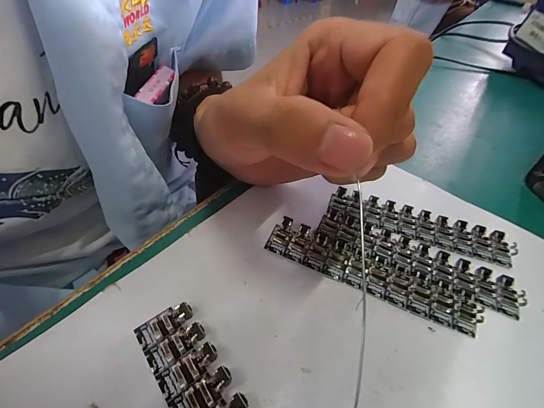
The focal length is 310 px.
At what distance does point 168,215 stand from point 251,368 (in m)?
0.130

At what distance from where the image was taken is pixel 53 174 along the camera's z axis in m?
0.193

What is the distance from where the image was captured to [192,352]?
12.5 centimetres

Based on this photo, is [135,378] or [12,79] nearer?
[135,378]

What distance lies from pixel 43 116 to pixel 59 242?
0.110 meters

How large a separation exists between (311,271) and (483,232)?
11.6 cm

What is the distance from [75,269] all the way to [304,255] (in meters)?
0.207

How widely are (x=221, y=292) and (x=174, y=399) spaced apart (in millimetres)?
47

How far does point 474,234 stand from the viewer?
0.190 metres

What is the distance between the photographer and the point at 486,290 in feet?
0.535

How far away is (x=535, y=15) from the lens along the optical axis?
426 mm

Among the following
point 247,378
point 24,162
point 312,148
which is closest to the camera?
point 312,148

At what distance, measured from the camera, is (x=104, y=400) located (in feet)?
0.370

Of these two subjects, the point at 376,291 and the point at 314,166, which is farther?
the point at 376,291

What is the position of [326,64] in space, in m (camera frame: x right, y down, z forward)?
(0.024, -0.061, 0.132)

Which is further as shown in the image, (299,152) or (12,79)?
(12,79)

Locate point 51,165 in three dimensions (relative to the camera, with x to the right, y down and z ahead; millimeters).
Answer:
(-136, -24, 189)

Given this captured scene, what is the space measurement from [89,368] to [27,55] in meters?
0.152

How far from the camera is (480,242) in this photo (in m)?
0.185

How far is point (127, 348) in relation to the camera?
0.413ft

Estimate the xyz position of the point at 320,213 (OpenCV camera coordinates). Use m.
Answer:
(0.031, 0.006, 0.197)

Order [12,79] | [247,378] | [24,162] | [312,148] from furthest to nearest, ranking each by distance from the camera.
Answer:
[24,162], [12,79], [247,378], [312,148]

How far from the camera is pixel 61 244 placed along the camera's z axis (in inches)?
9.43
